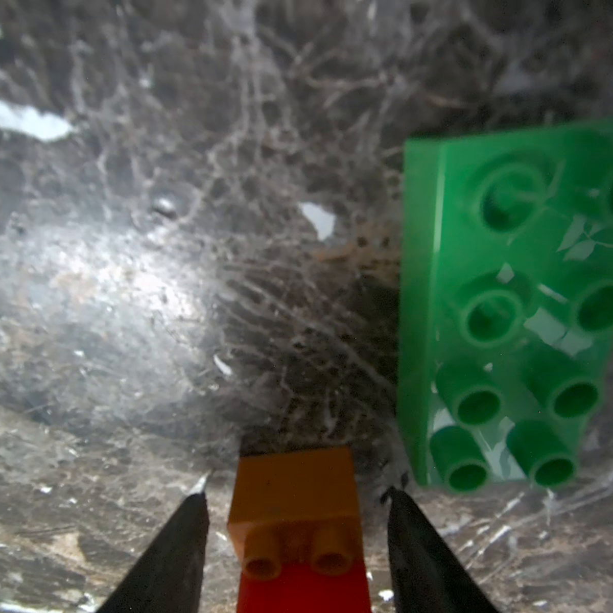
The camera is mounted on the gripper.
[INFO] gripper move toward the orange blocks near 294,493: Right by 0.0 cm, up by 1.3 cm, back by 0.5 cm
